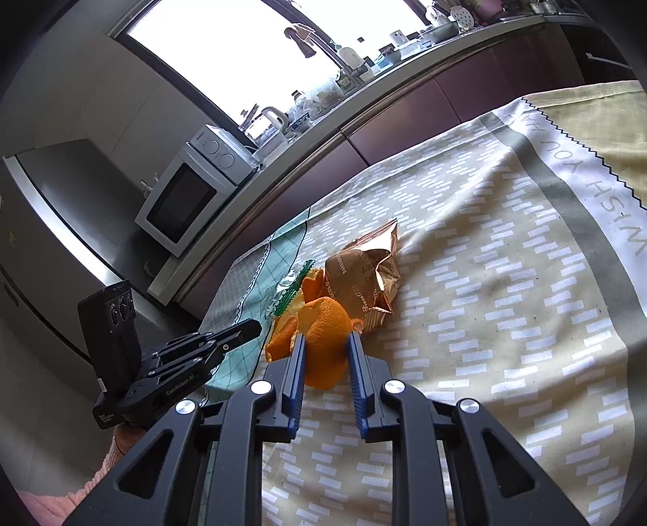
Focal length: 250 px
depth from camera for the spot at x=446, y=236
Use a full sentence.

The spot at x=446, y=236 has a depth from the camera of 15.5cm.

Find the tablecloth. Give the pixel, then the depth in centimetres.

x=506, y=324, 9.9cm

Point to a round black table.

I don't see any round black table in this image.

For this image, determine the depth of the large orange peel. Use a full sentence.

The camera's distance to the large orange peel comes out to 11.8cm.

